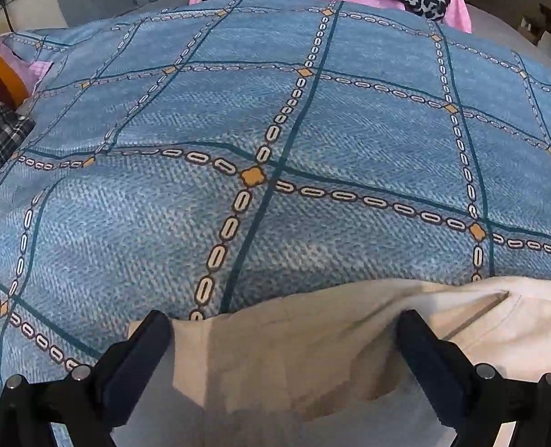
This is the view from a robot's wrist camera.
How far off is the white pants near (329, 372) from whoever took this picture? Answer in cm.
9.6cm
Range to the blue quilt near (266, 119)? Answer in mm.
173mm
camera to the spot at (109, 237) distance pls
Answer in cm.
12.9cm
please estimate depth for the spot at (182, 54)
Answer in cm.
23.8cm
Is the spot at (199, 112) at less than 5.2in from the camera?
No
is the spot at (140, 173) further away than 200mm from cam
No
